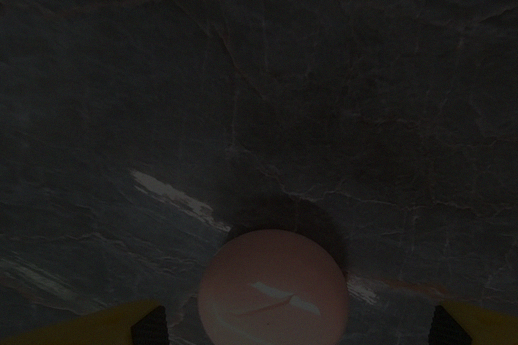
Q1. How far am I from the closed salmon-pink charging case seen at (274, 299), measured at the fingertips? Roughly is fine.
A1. 20 millimeters.

